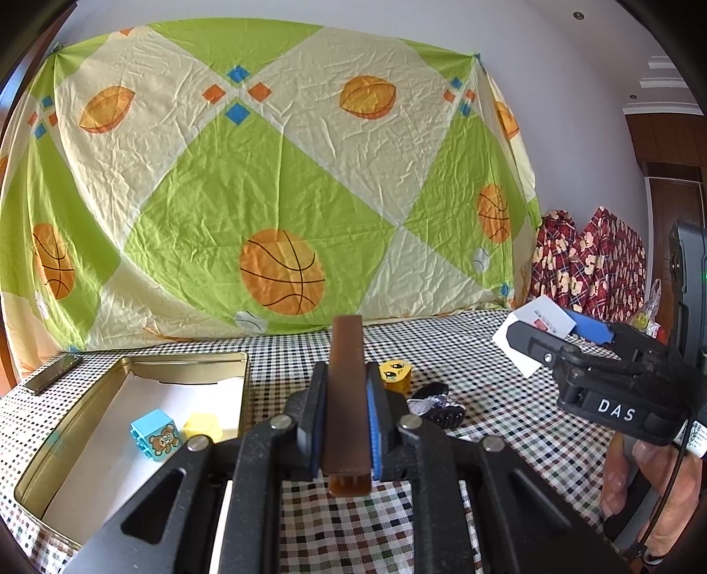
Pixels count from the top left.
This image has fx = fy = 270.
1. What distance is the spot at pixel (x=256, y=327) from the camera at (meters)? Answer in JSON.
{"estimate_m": 0.500}
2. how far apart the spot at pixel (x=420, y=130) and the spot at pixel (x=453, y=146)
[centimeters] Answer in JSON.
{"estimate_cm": 9.7}
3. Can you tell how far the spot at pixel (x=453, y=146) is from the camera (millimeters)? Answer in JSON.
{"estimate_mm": 539}
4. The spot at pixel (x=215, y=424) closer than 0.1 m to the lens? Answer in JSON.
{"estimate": false}
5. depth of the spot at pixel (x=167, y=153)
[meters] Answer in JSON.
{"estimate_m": 0.348}
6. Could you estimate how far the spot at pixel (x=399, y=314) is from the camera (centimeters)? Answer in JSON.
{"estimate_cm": 58.1}
